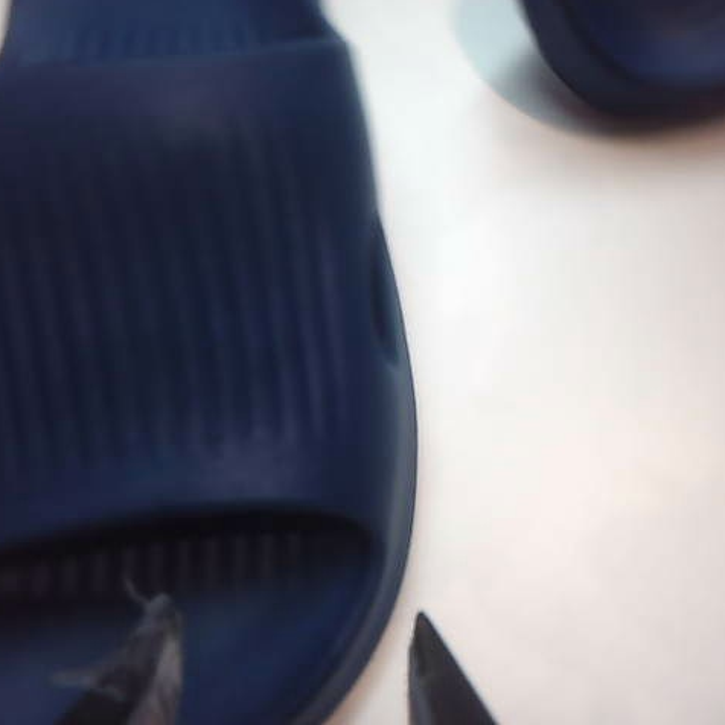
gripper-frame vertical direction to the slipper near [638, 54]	up
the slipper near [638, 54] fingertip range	20.4cm
